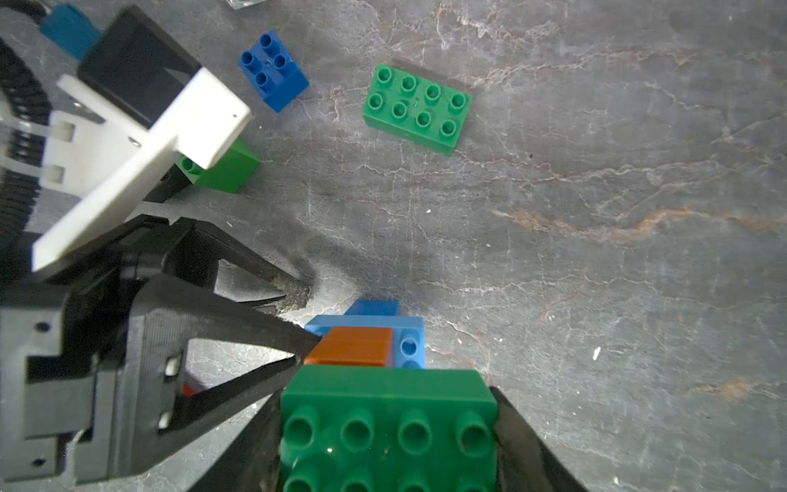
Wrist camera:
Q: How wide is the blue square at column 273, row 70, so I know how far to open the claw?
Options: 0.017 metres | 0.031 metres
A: 0.031 metres
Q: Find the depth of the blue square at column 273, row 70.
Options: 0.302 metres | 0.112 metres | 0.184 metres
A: 0.184 metres
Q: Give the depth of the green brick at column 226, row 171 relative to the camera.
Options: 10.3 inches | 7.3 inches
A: 7.3 inches
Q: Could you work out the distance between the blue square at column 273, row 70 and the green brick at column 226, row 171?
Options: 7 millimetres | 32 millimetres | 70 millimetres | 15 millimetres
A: 70 millimetres
